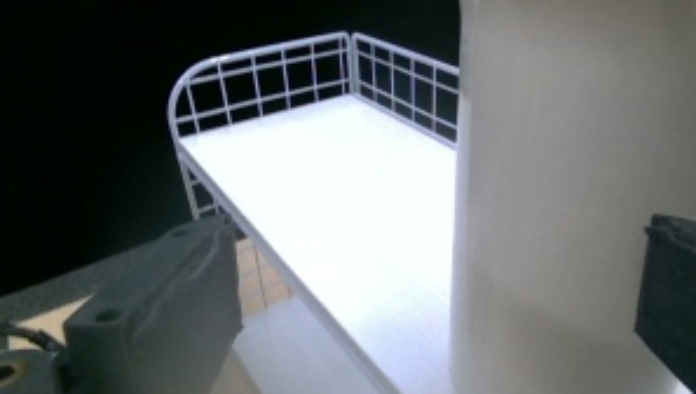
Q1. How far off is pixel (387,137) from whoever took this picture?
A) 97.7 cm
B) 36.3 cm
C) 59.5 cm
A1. B

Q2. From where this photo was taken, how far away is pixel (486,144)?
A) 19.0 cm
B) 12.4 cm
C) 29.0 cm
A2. B

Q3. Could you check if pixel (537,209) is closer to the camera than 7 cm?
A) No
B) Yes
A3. A

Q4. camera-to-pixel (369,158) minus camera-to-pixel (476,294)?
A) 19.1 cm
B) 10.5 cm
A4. A

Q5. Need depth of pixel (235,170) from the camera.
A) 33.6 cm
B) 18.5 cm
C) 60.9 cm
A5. A

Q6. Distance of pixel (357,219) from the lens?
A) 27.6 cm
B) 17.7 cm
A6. A

